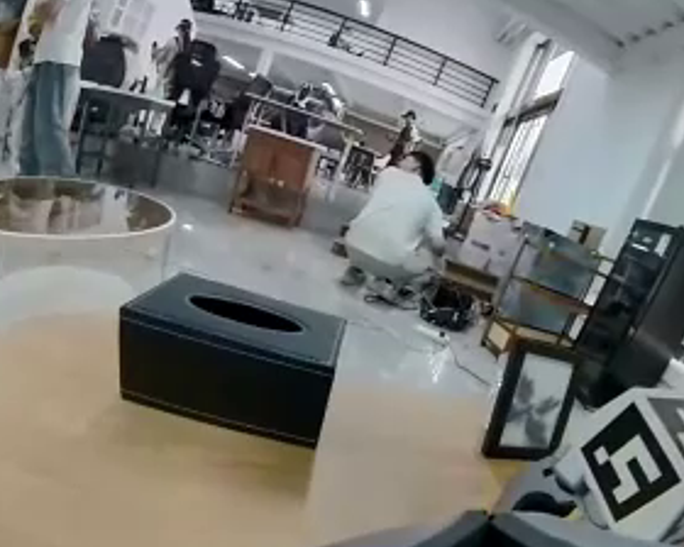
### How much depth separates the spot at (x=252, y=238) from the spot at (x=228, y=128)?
roughly 107 centimeters

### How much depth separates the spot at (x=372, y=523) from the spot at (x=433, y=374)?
roughly 126 centimeters

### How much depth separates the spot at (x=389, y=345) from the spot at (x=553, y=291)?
roughly 26 centimeters

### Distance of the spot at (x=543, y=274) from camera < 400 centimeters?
yes

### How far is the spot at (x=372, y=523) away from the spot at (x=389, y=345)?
roughly 146 centimeters

